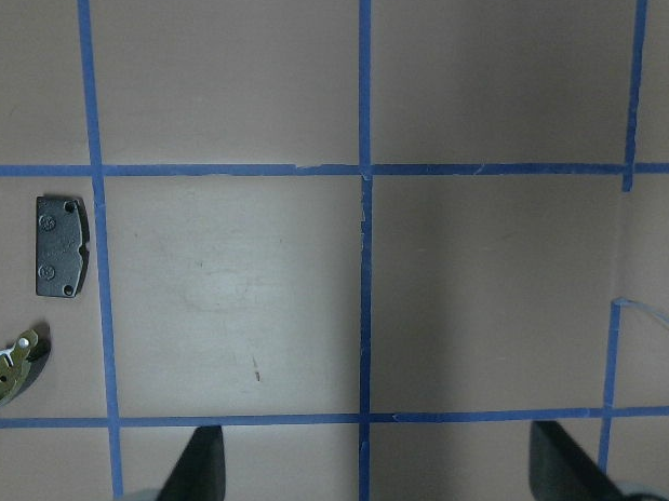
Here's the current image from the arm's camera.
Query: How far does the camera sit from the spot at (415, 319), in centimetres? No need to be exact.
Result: Looks like 47 cm.
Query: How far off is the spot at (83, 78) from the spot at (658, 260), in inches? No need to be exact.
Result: ~22 in
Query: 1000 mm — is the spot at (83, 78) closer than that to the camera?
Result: Yes.
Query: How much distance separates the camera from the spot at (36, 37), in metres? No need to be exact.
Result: About 0.43 m from the camera.
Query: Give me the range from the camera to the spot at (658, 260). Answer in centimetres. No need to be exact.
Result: I'd estimate 47 cm.
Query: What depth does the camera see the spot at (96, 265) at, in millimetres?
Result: I'd estimate 458 mm.
